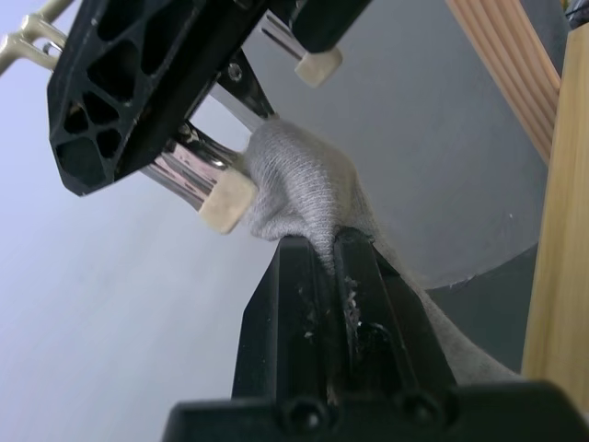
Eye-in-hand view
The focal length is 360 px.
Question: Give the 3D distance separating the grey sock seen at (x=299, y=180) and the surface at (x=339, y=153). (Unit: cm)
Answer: I get 1.6 cm.

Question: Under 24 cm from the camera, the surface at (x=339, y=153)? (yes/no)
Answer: yes

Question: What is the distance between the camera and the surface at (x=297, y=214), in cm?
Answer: It's 9.5 cm away.

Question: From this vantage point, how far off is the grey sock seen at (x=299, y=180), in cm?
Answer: The grey sock seen at (x=299, y=180) sits about 9.6 cm away.

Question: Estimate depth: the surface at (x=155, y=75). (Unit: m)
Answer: Its depth is about 0.068 m.

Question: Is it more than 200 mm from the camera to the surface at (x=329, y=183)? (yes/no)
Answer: no

